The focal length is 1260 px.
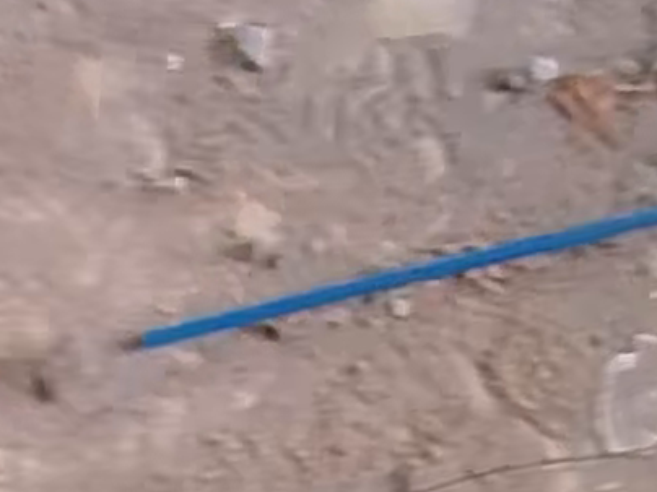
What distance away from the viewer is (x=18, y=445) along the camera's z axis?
0.490m

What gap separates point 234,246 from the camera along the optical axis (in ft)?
1.778

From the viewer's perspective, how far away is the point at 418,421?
18.79 inches

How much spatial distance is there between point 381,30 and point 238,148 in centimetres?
9.9

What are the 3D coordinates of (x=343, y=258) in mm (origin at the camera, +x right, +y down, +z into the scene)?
(7, 5, 531)

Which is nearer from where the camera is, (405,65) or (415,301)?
(415,301)

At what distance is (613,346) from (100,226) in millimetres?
226

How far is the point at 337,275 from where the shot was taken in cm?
52.7

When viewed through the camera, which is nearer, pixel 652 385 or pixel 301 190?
pixel 652 385

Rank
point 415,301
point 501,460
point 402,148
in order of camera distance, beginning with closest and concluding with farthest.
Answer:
1. point 501,460
2. point 415,301
3. point 402,148

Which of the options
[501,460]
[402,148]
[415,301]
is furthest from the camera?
[402,148]

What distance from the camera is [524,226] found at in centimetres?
53.0

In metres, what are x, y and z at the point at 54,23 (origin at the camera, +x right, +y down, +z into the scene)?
(-0.134, -0.110, 0.640)

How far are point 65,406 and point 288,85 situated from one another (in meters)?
0.192

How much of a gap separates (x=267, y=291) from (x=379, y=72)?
0.137m

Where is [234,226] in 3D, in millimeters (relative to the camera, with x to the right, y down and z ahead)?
(-40, -8, 550)

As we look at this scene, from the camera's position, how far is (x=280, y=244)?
538mm

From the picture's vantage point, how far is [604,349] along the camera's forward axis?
0.489 metres

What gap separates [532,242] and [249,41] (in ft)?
0.594

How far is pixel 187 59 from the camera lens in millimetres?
614

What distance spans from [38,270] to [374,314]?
0.474 feet

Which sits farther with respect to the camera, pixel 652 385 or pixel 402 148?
pixel 402 148

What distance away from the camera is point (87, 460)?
485 millimetres
